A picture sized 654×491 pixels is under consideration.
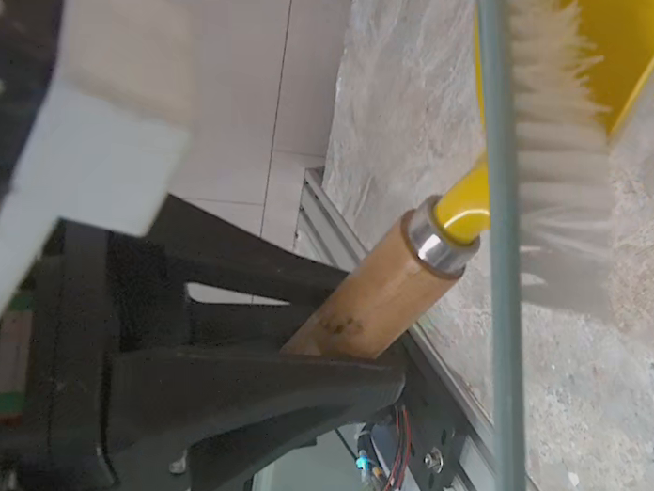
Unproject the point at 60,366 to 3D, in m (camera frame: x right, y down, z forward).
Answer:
(-0.058, 0.027, 0.169)

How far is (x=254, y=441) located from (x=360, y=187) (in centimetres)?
41.2

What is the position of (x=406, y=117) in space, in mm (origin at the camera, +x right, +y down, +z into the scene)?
(67, -95, 513)

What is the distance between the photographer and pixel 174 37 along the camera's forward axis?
0.407ft

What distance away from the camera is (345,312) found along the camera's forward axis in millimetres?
196

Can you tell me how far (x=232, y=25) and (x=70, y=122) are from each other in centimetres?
59.7

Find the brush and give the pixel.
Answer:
(559,64)

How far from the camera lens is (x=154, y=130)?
0.115m

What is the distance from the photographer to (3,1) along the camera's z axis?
0.352 ft

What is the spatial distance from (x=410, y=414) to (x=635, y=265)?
9.29 inches

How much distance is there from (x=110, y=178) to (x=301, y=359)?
9.0 centimetres

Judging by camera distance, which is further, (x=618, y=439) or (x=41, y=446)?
(x=618, y=439)

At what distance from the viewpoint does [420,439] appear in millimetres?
444

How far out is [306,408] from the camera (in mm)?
213

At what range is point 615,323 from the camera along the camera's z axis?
0.278 meters

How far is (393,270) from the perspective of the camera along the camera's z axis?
0.588 feet

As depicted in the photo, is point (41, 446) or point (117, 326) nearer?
point (41, 446)
